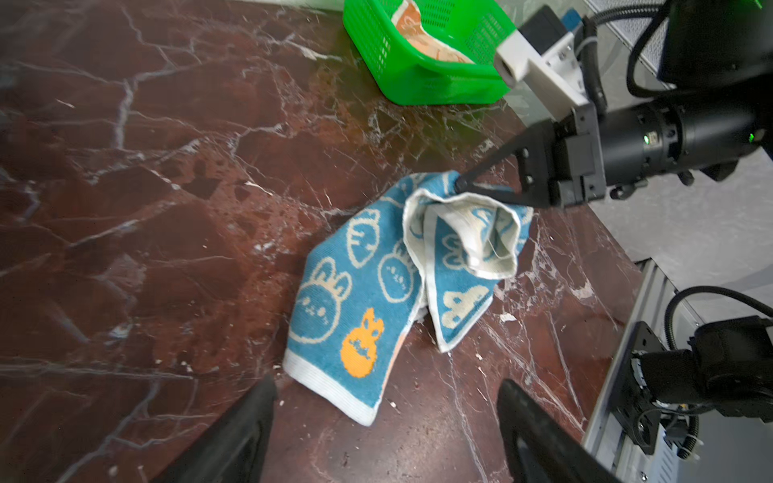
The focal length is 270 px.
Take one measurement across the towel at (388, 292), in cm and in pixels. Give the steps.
Actual size ≈ 20.4 cm
Opposite edges: (310, 388), (470, 193)
Size in the image = √((470 − 310)² + (388 − 193)²) = 252 px
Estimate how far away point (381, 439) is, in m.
0.235
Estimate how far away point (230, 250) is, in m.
0.247
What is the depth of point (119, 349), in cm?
18.9
